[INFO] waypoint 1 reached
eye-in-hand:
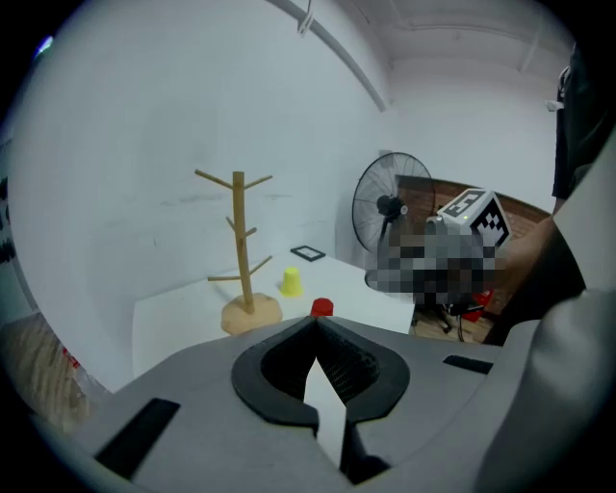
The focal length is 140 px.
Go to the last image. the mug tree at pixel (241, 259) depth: 28.7 cm
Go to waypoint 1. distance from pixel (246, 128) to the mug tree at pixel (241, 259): 48.8 cm
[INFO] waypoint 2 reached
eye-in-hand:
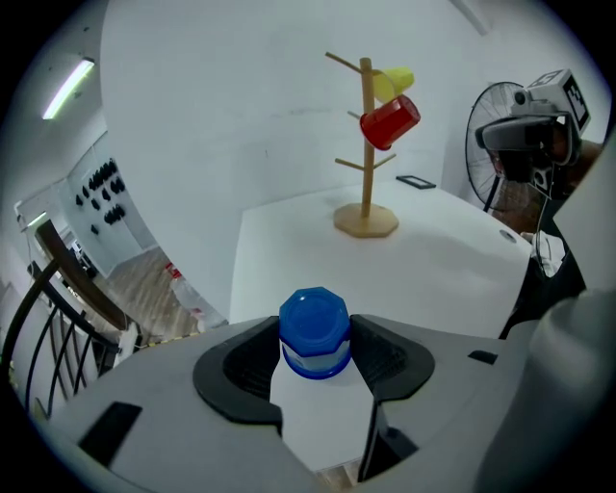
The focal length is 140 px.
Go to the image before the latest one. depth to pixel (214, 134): 35.2 cm
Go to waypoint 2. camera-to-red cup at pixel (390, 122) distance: 15.8 cm
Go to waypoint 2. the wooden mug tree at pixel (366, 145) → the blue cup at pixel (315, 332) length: 31.8 cm
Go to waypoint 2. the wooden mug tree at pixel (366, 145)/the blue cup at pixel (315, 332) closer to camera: the blue cup
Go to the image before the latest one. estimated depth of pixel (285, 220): 69.1 cm
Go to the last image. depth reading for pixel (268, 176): 46.0 cm
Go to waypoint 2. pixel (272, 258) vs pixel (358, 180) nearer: pixel (272, 258)
